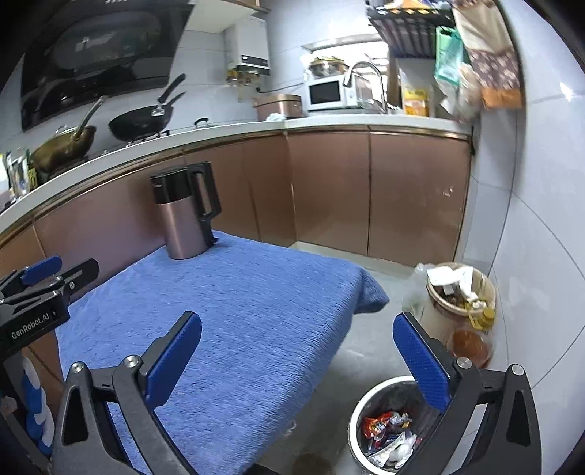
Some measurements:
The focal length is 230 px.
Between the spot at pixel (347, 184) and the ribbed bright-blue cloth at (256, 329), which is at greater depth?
spot at pixel (347, 184)
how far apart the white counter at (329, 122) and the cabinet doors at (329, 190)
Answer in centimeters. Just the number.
34.3
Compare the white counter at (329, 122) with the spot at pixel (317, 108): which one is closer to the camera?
white counter at (329, 122)
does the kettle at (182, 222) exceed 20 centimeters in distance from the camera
Yes.
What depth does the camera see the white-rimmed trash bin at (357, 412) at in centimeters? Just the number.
35.3
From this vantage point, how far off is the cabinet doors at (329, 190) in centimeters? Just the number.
110.2
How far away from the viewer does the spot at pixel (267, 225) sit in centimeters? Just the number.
113.3
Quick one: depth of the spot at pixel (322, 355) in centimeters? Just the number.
31.0
